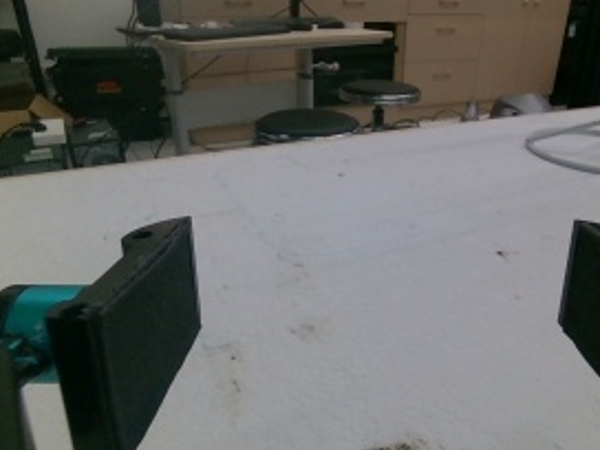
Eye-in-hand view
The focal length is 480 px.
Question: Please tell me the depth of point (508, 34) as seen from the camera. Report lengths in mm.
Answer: 2527 mm.

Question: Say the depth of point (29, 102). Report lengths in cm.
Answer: 241 cm.

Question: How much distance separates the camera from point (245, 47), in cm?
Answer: 143 cm.

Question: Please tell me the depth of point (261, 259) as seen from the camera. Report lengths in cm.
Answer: 27 cm.

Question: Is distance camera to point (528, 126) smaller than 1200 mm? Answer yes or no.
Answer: Yes.

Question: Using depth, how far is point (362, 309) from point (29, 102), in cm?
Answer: 264 cm.

